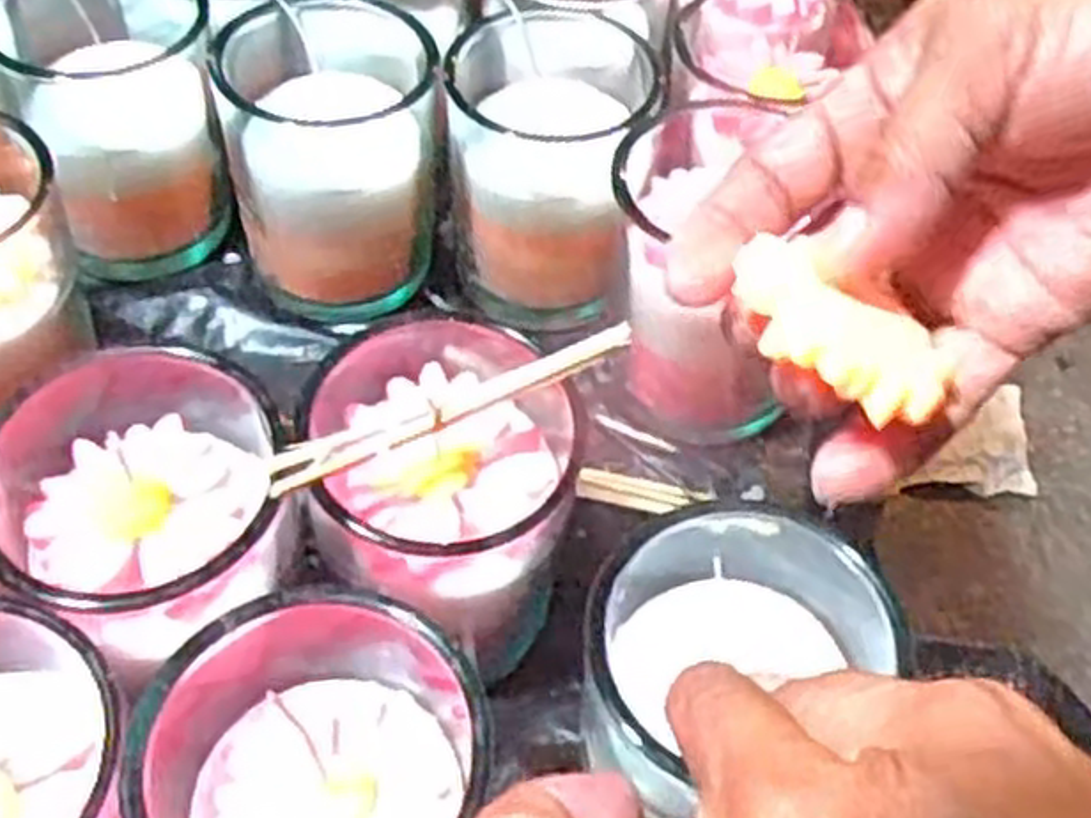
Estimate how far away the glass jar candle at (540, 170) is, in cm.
45.5
